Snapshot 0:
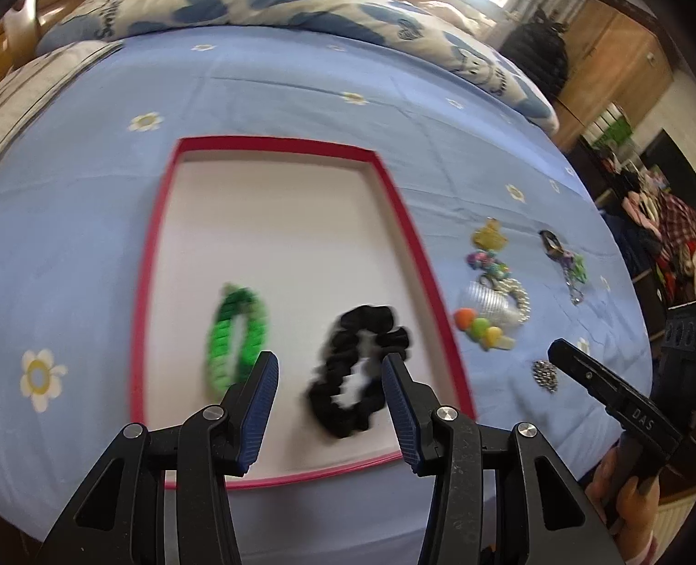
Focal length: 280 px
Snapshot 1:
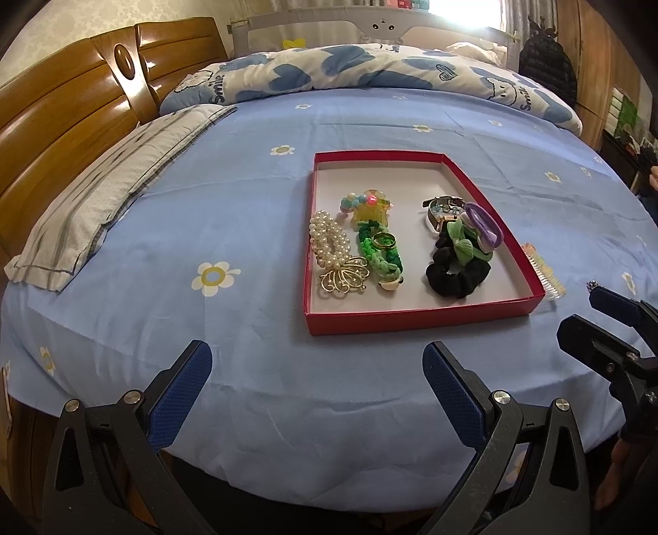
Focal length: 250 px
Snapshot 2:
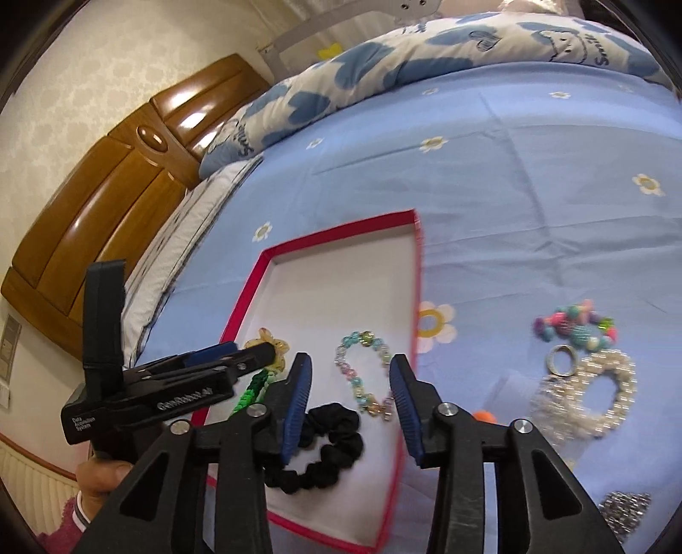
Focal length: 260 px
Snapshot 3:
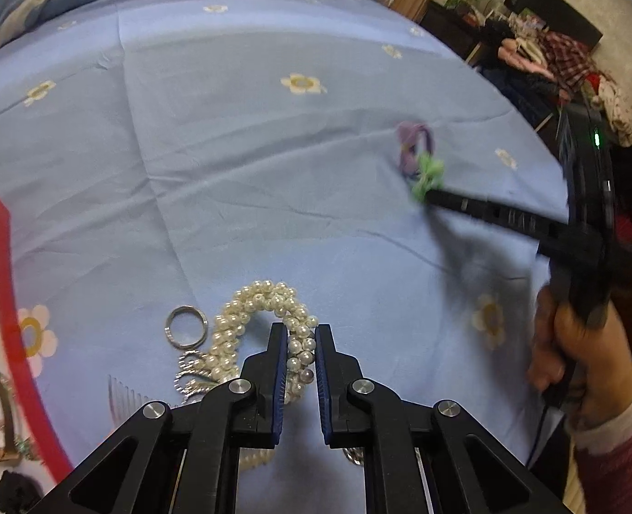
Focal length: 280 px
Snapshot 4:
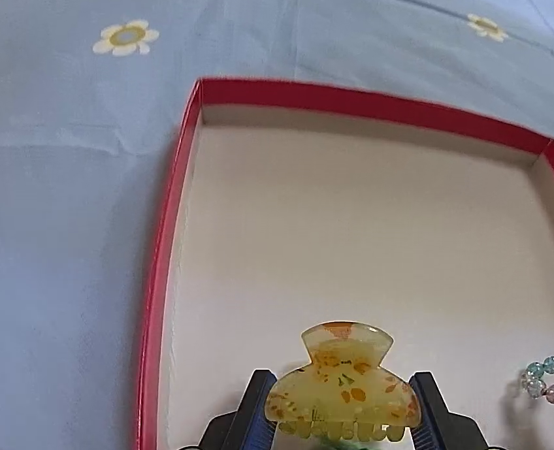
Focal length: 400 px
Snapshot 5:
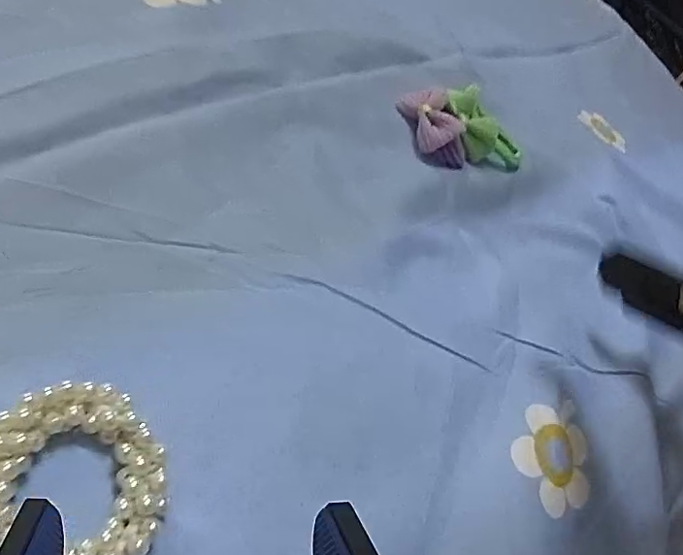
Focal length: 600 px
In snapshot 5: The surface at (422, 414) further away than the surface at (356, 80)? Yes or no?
No
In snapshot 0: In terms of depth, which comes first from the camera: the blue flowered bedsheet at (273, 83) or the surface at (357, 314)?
The surface at (357, 314)
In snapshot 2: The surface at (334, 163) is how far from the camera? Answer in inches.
18.0 inches
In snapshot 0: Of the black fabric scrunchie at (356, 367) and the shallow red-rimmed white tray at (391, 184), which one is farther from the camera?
The shallow red-rimmed white tray
